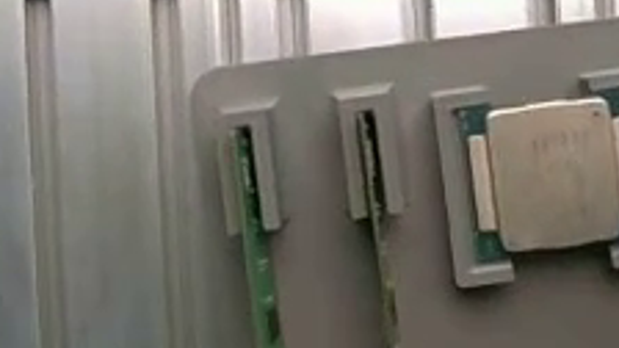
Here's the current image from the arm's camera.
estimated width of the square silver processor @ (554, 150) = 1.5 inches
